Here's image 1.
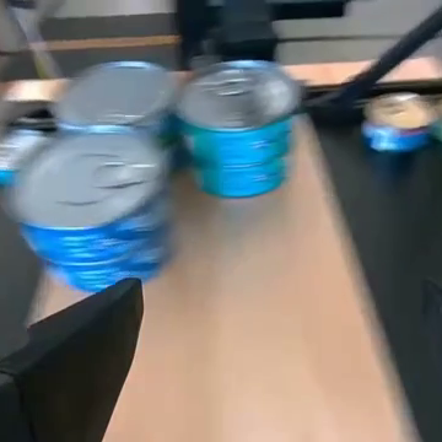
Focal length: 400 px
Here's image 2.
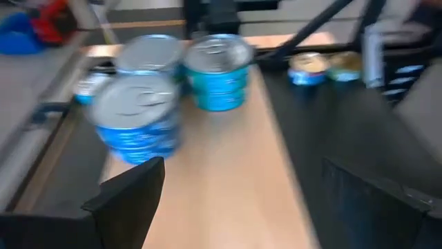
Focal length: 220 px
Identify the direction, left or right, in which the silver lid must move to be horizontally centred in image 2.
right
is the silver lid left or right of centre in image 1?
left
